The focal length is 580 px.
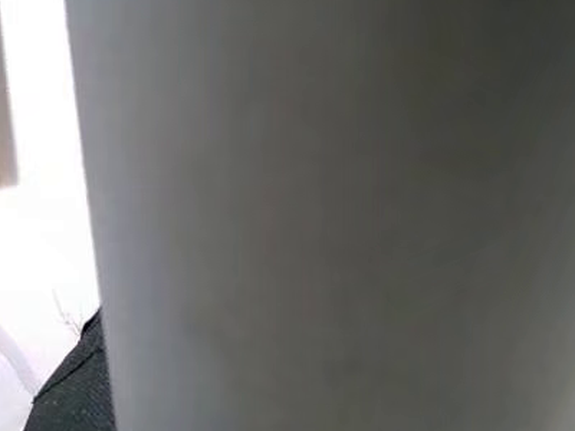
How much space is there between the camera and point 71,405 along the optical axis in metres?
0.07

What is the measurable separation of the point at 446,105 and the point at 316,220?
0.038 ft

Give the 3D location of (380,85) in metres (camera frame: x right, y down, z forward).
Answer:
(0.006, -0.008, 0.038)

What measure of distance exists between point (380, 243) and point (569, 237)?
0.044 feet

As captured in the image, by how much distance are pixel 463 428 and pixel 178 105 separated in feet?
0.12

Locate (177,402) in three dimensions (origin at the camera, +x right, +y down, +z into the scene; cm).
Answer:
(-1.0, 1.7, 5.2)

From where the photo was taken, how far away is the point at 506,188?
0.134 feet

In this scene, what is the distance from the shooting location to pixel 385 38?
38 mm

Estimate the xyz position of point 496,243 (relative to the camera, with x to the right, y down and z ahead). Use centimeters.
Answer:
(1.5, 0.2, 4.2)

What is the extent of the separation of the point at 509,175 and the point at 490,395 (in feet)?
0.06

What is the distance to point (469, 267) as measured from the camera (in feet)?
0.14

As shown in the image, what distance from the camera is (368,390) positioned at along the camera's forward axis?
0.05 meters

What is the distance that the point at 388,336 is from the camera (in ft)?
0.15

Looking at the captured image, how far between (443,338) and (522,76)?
20mm

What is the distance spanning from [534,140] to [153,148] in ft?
0.09

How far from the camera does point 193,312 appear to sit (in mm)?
47

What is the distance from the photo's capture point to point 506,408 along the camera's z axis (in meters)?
0.05

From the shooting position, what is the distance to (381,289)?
44 mm
